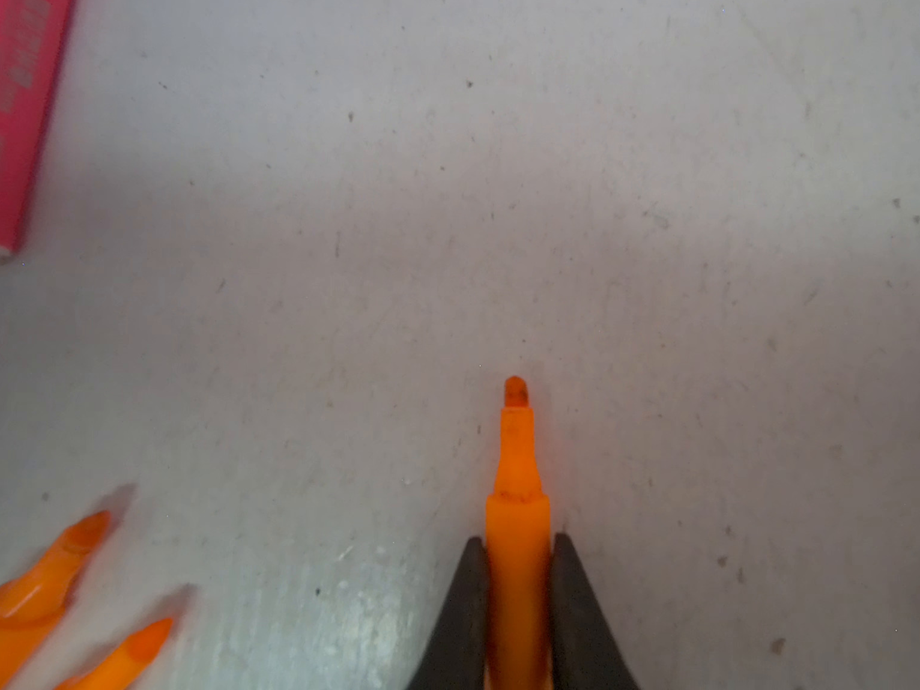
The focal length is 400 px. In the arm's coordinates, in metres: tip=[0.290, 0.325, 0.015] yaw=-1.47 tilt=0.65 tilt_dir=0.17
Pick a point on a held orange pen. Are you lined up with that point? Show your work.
Held orange pen: at (517, 507)
Spot straight below the gripper: (519, 559)
Gap right in the picture ≈ 0.000 m
Gap up in the picture ≈ 0.013 m
Picture right, in the arm's axes = (cos(yaw), sin(yaw)) = (cos(-1.47), sin(-1.47)) = (0.101, -0.995)
Picture up, in the arm's axes = (-sin(yaw), cos(yaw)) = (0.995, 0.101)
Move = gap right × picture right + gap up × picture up = 0.000 × (0.101, -0.995) + 0.013 × (0.995, 0.101) = (0.013, 0.001) m
Target = tip + move = (0.290, 0.325) + (0.013, 0.001) = (0.303, 0.326) m
Distance to move = √(0.013² + 0.001²) = 0.013 m
Lined up (within 0.02 m)? 0.013 < 0.02, so yes
